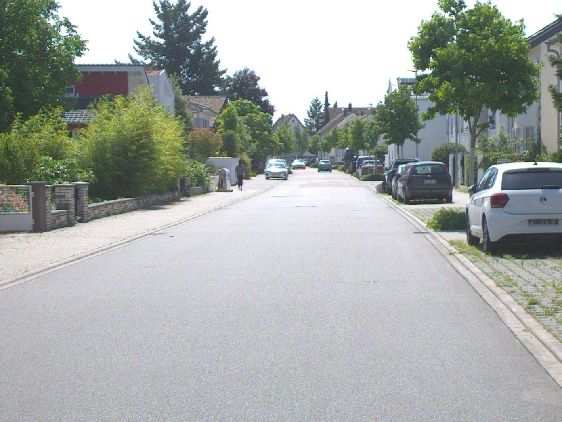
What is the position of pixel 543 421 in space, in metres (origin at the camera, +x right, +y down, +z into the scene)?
(1.59, 1.27, 8.36)

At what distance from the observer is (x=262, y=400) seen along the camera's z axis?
899 centimetres

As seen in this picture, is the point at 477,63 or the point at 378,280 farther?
the point at 477,63

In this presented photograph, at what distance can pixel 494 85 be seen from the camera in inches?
1157

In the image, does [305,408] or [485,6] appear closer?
[305,408]

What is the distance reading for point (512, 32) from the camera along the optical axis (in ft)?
98.0

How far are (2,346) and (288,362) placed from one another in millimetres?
2675

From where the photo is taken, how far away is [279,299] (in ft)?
49.0

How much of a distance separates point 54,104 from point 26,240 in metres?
23.6

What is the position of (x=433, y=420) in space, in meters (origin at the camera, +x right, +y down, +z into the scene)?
(0.92, 1.26, 8.37)

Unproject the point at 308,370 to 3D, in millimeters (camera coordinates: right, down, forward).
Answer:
(203, 1158, 10146)

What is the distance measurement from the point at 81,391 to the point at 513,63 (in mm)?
22488

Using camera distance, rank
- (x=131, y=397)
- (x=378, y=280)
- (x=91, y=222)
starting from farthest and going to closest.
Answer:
1. (x=91, y=222)
2. (x=378, y=280)
3. (x=131, y=397)

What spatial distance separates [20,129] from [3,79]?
166cm

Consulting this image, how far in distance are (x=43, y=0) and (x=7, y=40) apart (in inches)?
75.4

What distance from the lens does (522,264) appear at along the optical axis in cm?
1972

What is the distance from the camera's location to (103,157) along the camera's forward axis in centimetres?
4478

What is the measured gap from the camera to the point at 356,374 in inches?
392

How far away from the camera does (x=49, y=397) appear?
9.01 meters

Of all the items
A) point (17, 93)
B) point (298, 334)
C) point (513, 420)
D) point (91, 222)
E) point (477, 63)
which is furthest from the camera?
point (17, 93)

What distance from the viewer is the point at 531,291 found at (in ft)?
51.7

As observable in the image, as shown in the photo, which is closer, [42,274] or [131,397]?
[131,397]

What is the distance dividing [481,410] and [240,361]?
250cm
